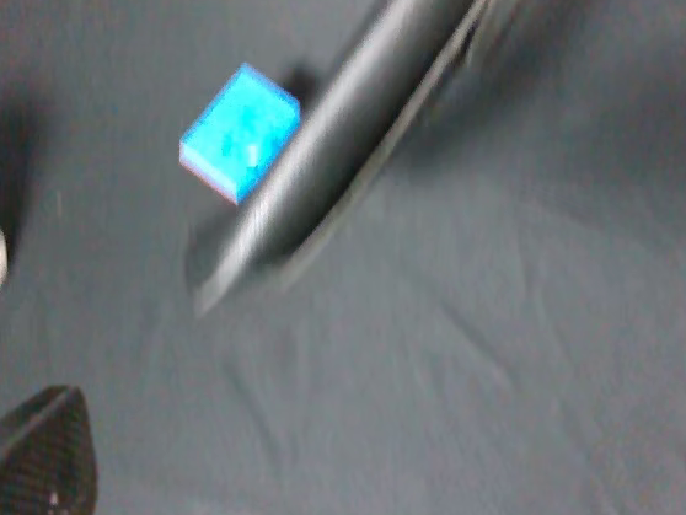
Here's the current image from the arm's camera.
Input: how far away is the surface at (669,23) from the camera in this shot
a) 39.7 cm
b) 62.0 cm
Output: a)
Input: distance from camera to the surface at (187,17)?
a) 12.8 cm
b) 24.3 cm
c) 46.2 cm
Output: c)
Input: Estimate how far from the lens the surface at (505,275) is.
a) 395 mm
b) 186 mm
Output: a)
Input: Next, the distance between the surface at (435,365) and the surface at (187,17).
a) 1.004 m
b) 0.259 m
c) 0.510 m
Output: b)
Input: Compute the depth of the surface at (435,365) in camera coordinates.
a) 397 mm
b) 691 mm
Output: a)
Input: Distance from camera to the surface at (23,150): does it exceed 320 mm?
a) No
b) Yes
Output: b)
